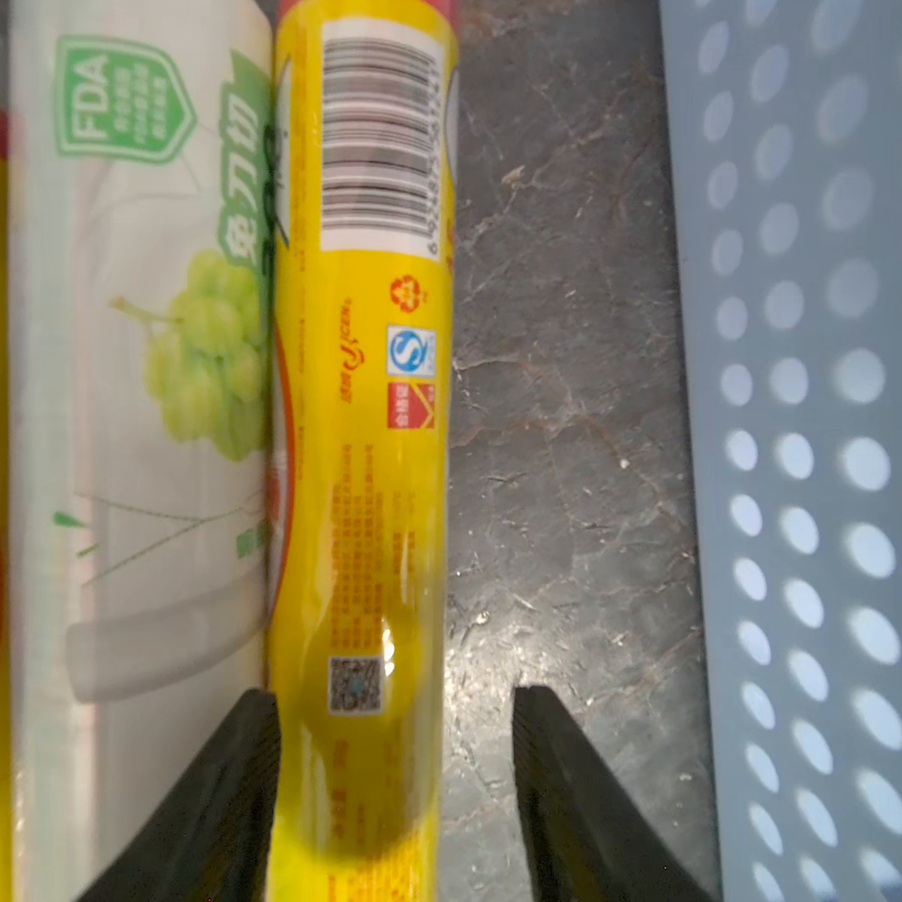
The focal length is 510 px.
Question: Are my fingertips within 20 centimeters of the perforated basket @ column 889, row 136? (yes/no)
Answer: Yes.

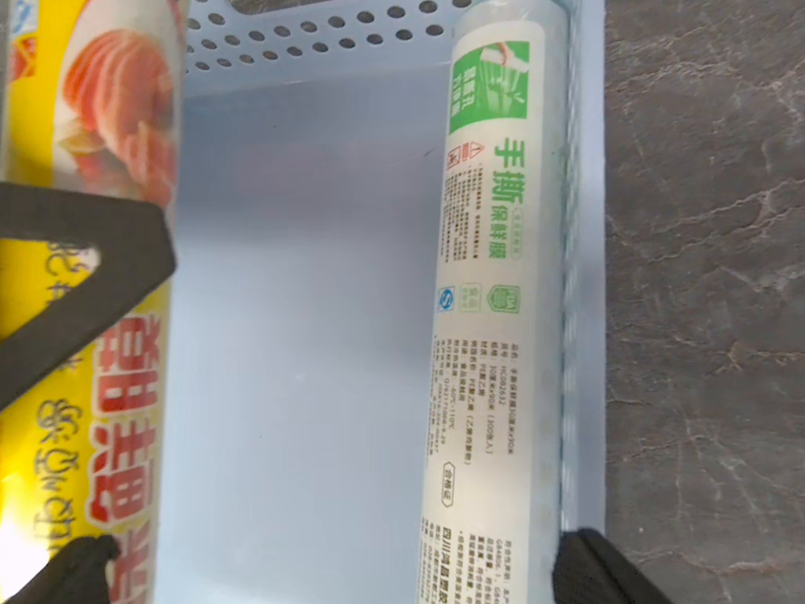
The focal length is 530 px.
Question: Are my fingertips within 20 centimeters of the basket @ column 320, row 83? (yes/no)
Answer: No.

